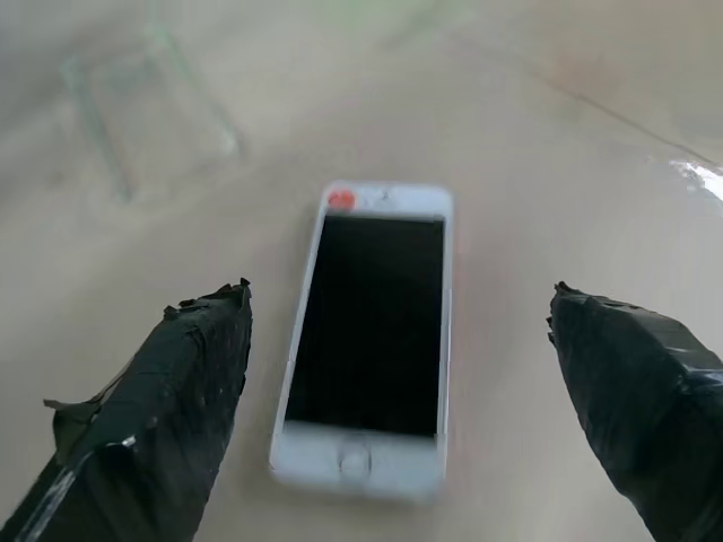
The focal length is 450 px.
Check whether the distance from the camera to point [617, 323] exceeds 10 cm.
no
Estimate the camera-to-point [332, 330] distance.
roughly 15.7 cm
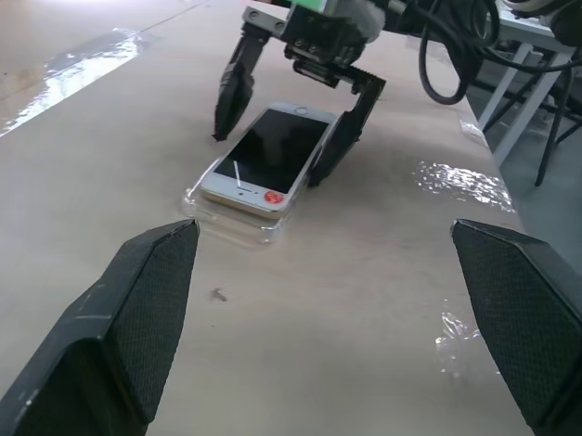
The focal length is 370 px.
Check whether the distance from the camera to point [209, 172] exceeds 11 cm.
yes
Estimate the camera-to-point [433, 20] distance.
roughly 22.5 cm
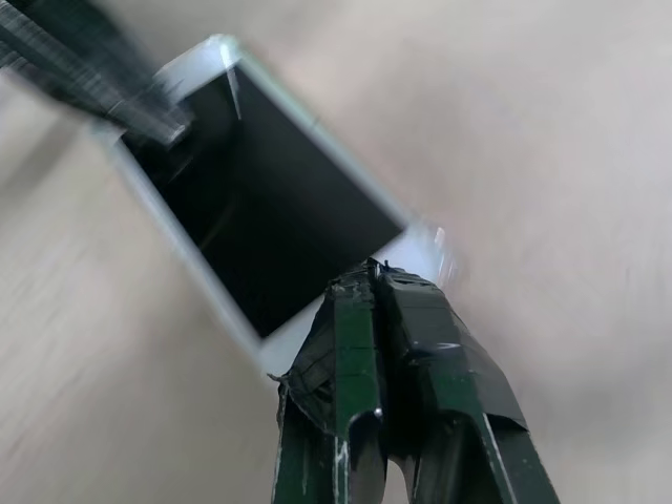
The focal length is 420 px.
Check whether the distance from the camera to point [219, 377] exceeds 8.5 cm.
yes
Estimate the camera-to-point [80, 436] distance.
roughly 11.9 cm
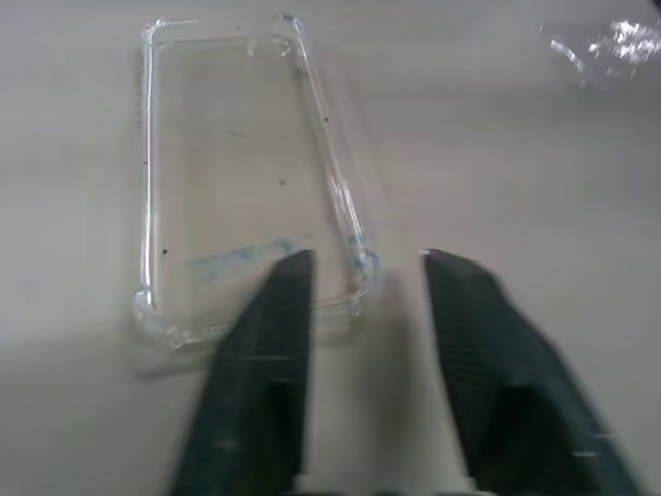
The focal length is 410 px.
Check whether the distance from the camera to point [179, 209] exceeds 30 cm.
no
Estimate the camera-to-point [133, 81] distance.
roughly 14.3 cm
